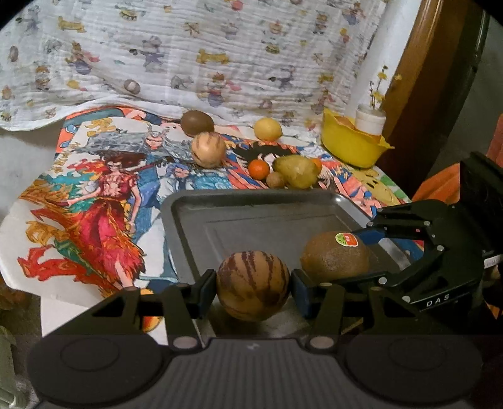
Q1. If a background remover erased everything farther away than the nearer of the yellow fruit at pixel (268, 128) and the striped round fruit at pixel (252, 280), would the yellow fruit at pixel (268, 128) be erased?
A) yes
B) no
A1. A

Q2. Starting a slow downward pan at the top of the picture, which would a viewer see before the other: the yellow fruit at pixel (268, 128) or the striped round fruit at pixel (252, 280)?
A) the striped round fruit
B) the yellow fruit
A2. B

